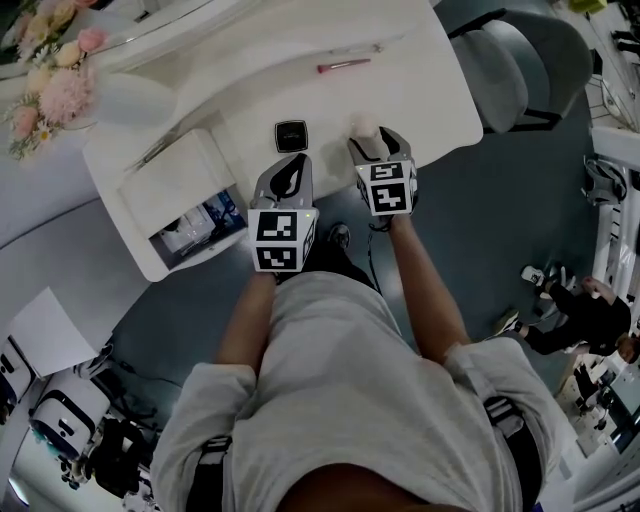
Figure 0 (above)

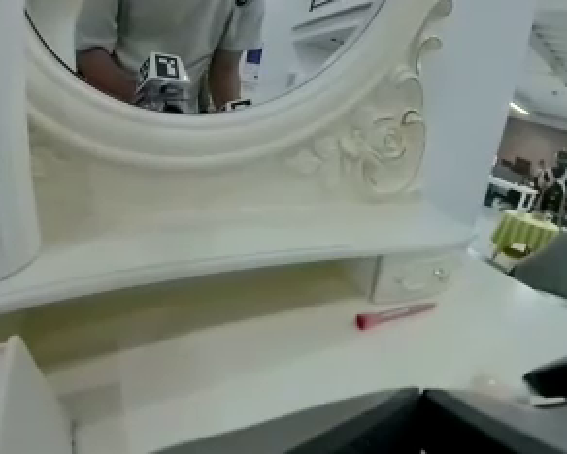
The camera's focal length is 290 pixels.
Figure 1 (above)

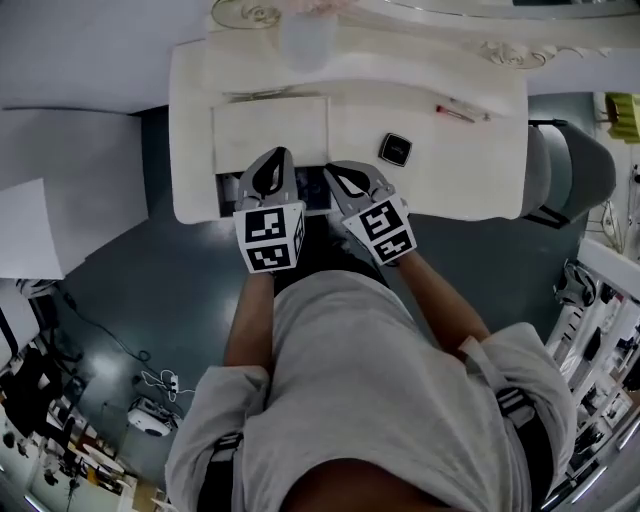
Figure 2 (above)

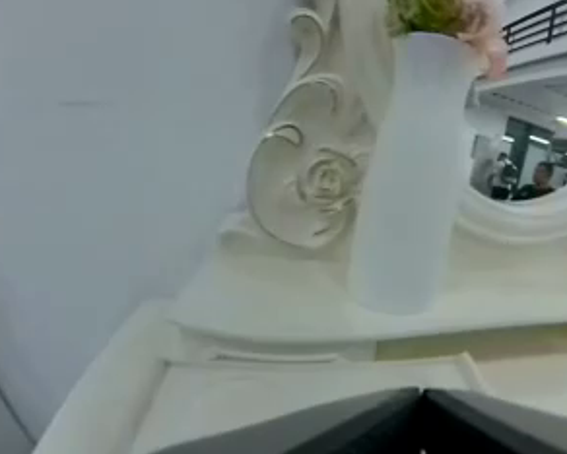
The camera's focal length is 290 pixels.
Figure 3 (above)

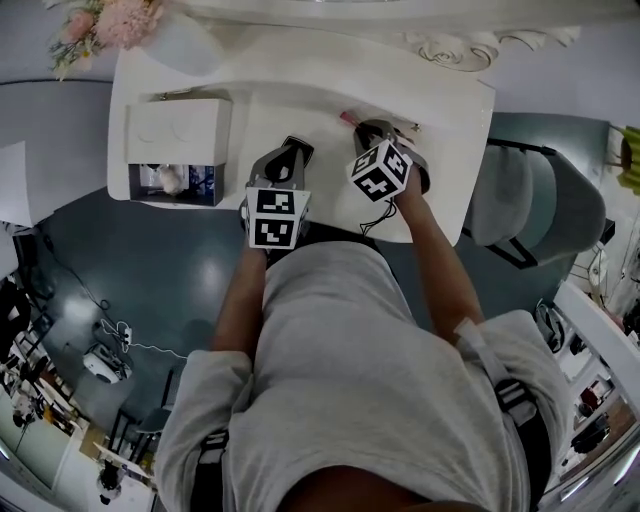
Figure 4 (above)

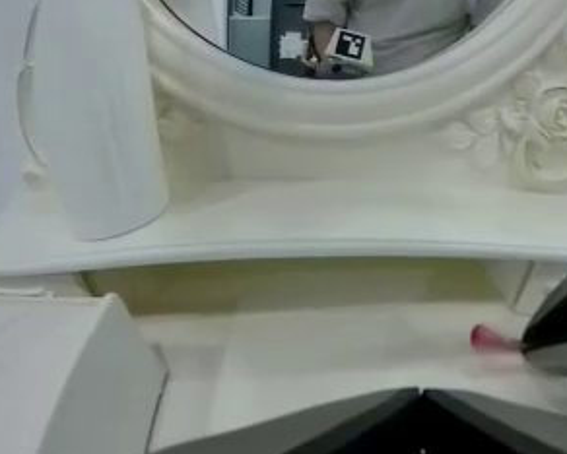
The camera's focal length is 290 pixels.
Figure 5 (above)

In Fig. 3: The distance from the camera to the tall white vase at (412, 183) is 222 mm.
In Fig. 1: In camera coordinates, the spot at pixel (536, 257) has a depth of 779 mm.
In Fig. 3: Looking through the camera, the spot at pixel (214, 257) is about 357 mm away.
